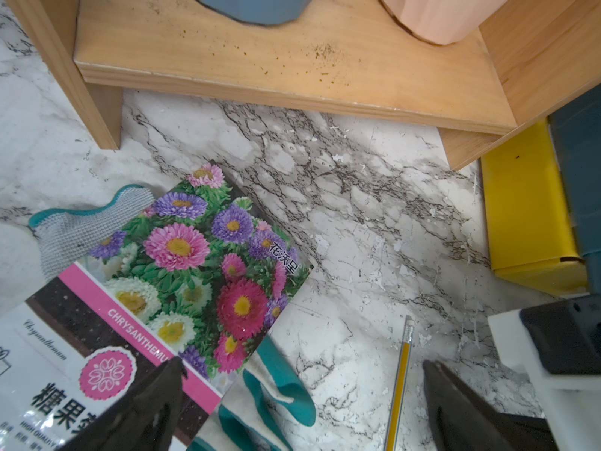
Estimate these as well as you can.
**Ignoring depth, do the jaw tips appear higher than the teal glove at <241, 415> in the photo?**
Yes.

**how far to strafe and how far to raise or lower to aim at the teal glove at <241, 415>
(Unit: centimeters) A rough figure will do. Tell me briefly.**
Just 3 centimeters to the left and 7 centimeters down.

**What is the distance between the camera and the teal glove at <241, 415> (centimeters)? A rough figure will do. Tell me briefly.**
Somewhere near 15 centimeters.

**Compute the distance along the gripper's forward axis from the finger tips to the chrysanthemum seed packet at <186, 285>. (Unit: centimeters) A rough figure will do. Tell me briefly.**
Approx. 6 centimeters.

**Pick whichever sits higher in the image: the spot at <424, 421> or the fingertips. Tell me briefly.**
The fingertips are higher in the image.

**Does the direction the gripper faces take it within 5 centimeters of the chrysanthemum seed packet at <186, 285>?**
no

